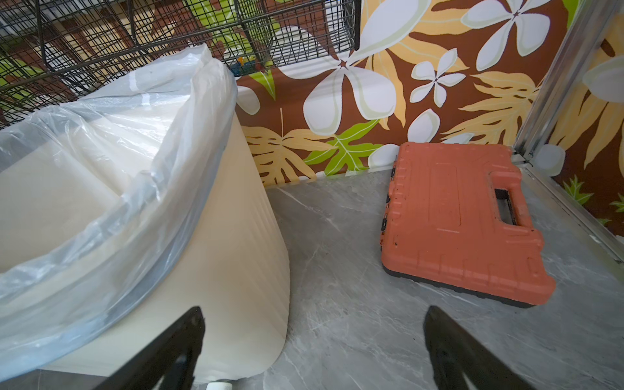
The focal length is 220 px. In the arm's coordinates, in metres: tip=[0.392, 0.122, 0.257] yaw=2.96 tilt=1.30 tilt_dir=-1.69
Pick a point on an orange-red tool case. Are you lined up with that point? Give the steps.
Orange-red tool case: pixel (449, 242)
Going straight down, the gripper lands: below the image
Offset right in the image ≈ 0.152 m
Offset up in the image ≈ 0.147 m
Image right, in the arm's axes = (cos(yaw), sin(yaw)) = (cos(2.96), sin(2.96)) = (-0.984, 0.181)
Image up, in the arm's axes = (-sin(yaw), cos(yaw)) = (-0.181, -0.984)
Move = offset right · image right + offset up · image up = 0.152 · (-0.984, 0.181) + 0.147 · (-0.181, -0.984) = (-0.176, -0.117) m
Target = tip + move = (0.392, 0.122) + (-0.176, -0.117) = (0.216, 0.005) m
Distance to move = √((-0.176)² + (-0.117)²) = 0.211 m
Lined up (within 0.02 m)? 0.211 ≥ 0.02, so no
